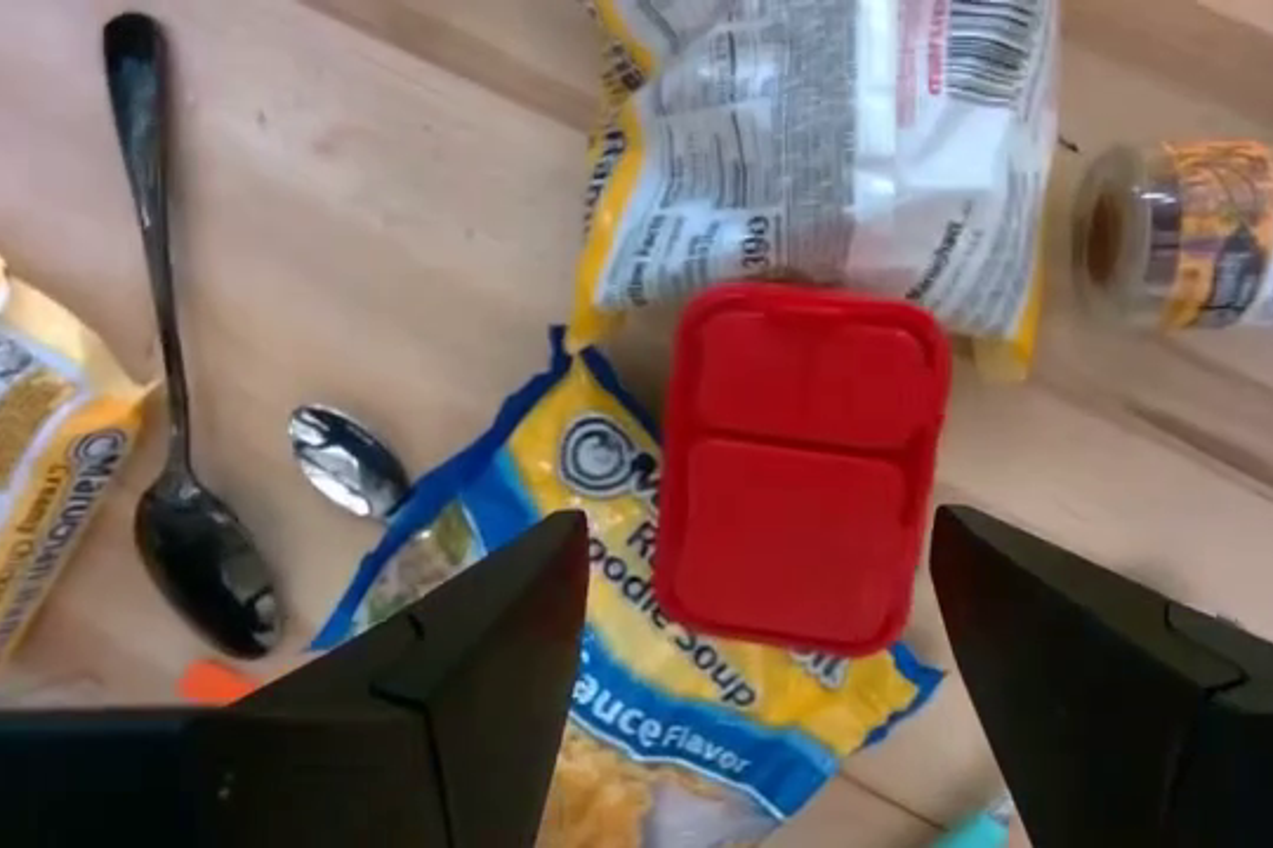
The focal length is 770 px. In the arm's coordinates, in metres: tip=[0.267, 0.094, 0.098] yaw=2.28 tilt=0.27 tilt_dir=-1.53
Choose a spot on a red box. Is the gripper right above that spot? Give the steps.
Red box: at (805, 462)
Spot straight below the gripper: (796, 497)
Error right in the image ≈ 0.001 m
Error up in the image ≈ 0.006 m
Image right, in the arm's axes = (cos(yaw), sin(yaw)) = (cos(2.28), sin(2.28)) = (-0.651, 0.759)
Image up, in the arm's axes = (-sin(yaw), cos(yaw)) = (-0.759, -0.651)
Move = error right × image right + error up × image up = 0.001 × (-0.651, 0.759) + 0.006 × (-0.759, -0.651) = (-0.005, -0.003) m
Target = tip + move = (0.267, 0.094) + (-0.005, -0.003) = (0.262, 0.091) m
Length of the move = √((-0.005)² + (-0.003)²) = 0.006 m
Lined up (within 0.02 m)? 0.006 < 0.02, so yes
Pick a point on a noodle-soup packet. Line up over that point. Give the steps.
Noodle-soup packet: at (637, 648)
Spot straight below the gripper: (796, 497)
Error right in the image ≈ -0.042 m
Error up in the image ≈ -0.054 m
Image right, in the arm's axes = (cos(yaw), sin(yaw)) = (cos(2.28), sin(2.28)) = (-0.651, 0.759)
Image up, in the arm's axes = (-sin(yaw), cos(yaw)) = (-0.759, -0.651)
Move = error right × image right + error up × image up = -0.042 × (-0.651, 0.759) + (-0.054) × (-0.759, -0.651) = (0.068, 0.003) m
Target = tip + move = (0.267, 0.094) + (0.068, 0.003) = (0.335, 0.097) m
Length of the move = √(0.068² + 0.003²) = 0.068 m
Lined up before moving (within 0.02 m)? 0.068 ≥ 0.02, so no
